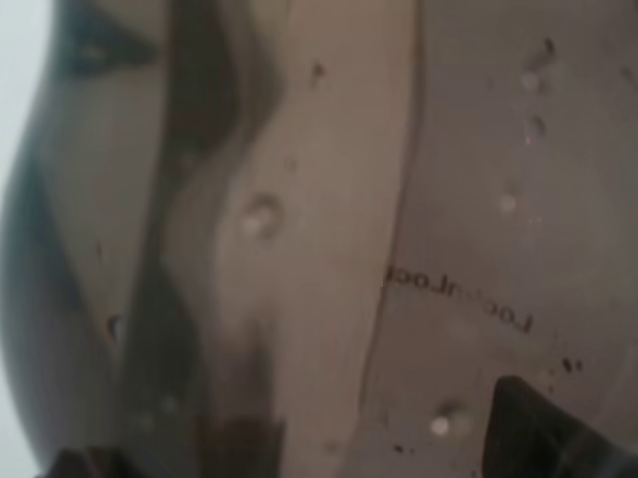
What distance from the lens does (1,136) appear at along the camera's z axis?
0.608 feet

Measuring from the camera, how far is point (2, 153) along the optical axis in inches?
7.47
